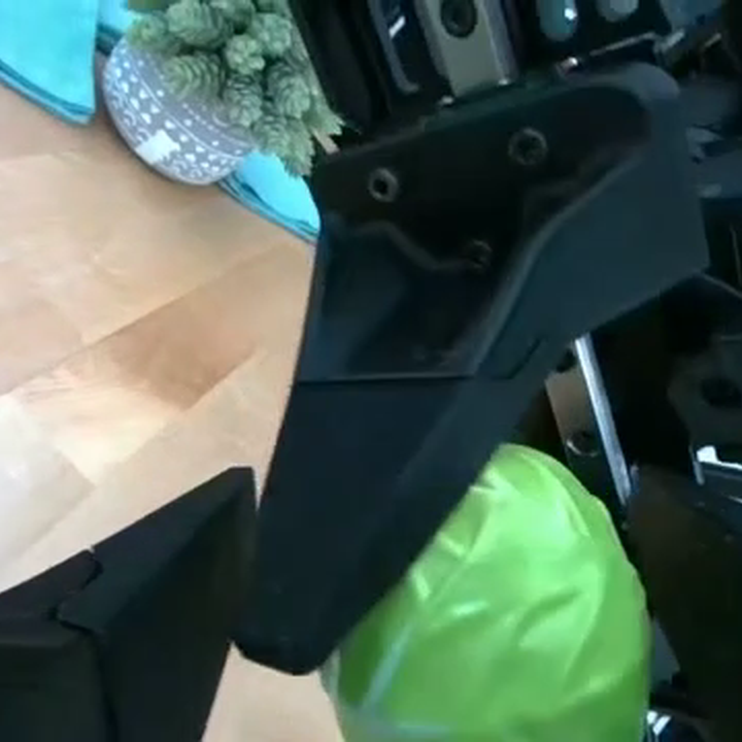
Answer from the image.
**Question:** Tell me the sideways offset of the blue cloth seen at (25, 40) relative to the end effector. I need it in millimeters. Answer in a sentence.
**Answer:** I need to move sideways to line up with the blue cloth seen at (25, 40), and the move is 188 mm left.

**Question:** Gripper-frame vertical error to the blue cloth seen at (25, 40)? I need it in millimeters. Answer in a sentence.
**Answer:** The up/down move of the end effector in its own frame that lines it up with the blue cloth seen at (25, 40) is 103 mm up.

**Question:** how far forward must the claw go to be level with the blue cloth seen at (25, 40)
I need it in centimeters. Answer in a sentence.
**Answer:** To be level with the blue cloth seen at (25, 40), the gripper must still advance 28.6 cm.

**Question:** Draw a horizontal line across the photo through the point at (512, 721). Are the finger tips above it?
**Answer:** Yes.

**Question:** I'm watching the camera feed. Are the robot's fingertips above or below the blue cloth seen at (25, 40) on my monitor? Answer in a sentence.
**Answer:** The robot's fingertips appear below the blue cloth seen at (25, 40) in the 2D image.

